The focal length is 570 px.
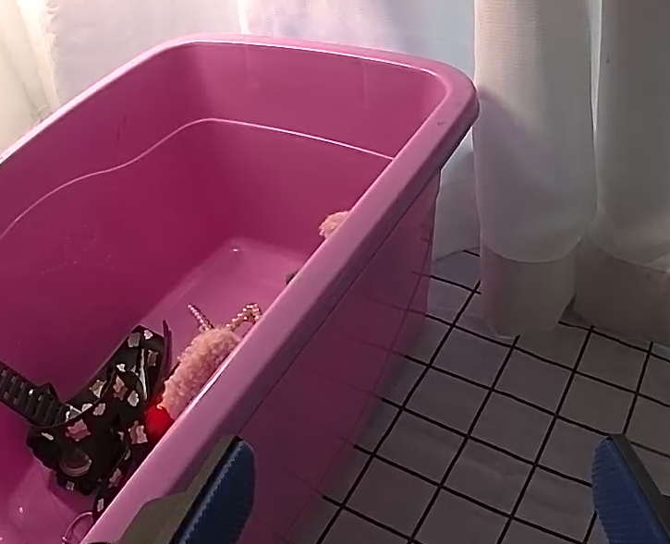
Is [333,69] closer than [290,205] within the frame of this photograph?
Yes

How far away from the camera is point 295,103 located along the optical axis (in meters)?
0.368

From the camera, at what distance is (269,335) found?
7.12 inches

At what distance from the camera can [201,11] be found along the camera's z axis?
438 millimetres

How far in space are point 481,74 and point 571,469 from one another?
24.2cm

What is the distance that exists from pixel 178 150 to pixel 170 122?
0.079 feet

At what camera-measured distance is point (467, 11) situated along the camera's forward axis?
0.960ft

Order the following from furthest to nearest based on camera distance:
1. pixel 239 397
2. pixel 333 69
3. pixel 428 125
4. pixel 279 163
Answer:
pixel 279 163 → pixel 333 69 → pixel 428 125 → pixel 239 397

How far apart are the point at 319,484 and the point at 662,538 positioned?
273 millimetres

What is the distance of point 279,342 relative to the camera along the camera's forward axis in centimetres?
17.9

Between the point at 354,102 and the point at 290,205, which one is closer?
the point at 354,102

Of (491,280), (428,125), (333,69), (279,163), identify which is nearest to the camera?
(428,125)

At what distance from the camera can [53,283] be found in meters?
0.359

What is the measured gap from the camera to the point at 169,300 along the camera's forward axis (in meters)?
0.455

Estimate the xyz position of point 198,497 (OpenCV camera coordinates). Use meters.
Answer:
(-0.024, 0.037, 0.089)

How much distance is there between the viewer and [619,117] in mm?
278

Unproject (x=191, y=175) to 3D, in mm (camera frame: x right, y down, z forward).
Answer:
(-115, -76, 440)

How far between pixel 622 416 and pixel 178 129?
378 millimetres

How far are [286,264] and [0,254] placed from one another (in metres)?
0.229

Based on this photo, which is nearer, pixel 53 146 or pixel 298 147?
pixel 53 146

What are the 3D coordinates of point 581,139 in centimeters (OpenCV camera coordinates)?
(13.5, -7.6, 29.0)

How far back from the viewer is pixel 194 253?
469mm

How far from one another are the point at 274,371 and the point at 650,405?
0.923 feet
